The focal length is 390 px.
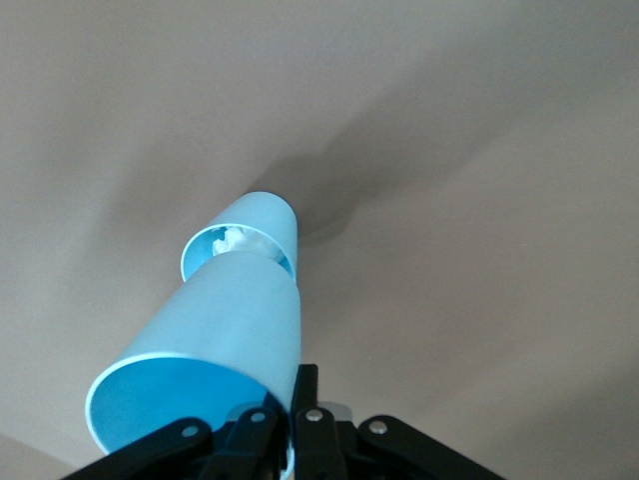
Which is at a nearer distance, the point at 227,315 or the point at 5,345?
the point at 227,315

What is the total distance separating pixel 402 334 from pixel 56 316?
1.082 ft

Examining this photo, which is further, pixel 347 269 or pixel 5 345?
pixel 5 345

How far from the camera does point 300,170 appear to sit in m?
0.29

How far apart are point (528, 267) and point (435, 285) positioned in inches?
2.99

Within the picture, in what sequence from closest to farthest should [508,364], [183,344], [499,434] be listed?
[183,344] < [508,364] < [499,434]

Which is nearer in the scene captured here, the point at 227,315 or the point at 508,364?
the point at 227,315

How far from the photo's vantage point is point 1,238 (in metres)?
0.33

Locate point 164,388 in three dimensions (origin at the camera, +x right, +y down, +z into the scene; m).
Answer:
(-0.068, 0.063, 0.166)

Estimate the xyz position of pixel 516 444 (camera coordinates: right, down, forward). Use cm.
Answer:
(21.4, 22.3, 42.0)

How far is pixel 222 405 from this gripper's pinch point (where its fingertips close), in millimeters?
37

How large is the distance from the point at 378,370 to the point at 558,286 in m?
0.18

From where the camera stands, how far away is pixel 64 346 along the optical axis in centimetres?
38.6

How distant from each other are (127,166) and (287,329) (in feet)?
0.70

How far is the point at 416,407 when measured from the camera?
1.306ft

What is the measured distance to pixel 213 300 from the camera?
0.467 feet

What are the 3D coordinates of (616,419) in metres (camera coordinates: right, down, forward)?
(0.304, 0.183, 0.395)

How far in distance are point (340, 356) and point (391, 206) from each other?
0.521ft

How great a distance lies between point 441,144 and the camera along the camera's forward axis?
27.4cm

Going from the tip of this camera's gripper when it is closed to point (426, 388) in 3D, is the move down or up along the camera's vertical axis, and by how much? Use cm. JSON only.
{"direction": "down", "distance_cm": 8.8}

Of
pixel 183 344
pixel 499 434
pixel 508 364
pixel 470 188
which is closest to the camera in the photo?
pixel 183 344

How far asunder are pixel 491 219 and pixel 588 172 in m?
0.07

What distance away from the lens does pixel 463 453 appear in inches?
16.69

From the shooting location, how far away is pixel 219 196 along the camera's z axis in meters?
0.30

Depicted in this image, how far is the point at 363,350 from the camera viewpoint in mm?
366

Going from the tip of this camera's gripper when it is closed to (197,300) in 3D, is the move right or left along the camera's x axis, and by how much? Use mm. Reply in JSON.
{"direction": "left", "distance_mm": 35}

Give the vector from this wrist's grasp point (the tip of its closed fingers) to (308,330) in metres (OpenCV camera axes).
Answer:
(-0.002, 0.021, 0.190)
